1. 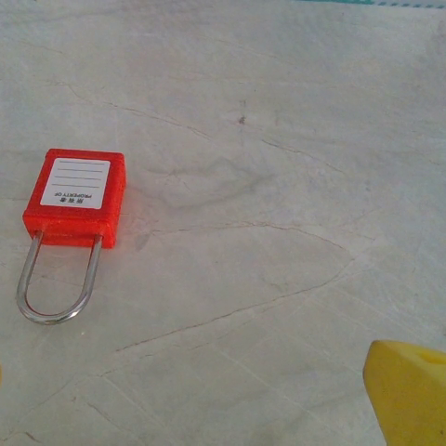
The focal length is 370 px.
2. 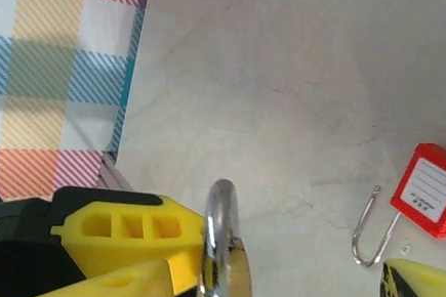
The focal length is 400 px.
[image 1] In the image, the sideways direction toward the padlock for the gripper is left.
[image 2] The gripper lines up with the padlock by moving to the right.
